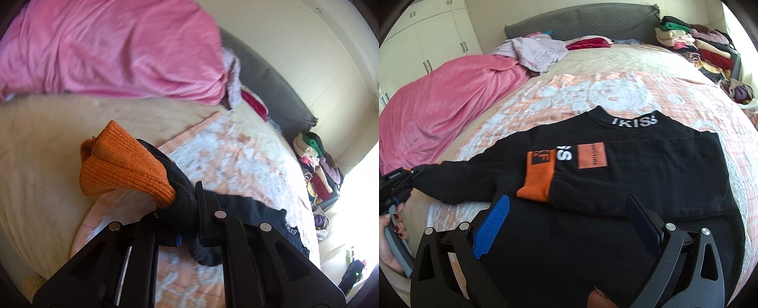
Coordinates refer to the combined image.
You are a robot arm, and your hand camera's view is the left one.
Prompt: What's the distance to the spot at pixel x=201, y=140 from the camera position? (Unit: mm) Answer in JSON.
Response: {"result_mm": 363}

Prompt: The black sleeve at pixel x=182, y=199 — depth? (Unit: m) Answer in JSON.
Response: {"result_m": 0.074}

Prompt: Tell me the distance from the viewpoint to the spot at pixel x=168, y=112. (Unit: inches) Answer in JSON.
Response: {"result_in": 14.6}

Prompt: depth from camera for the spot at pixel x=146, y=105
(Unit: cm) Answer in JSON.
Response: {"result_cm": 33.7}

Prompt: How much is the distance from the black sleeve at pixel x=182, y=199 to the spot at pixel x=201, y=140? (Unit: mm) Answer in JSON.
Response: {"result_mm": 296}

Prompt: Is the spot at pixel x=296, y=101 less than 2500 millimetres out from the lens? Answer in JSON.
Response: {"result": true}

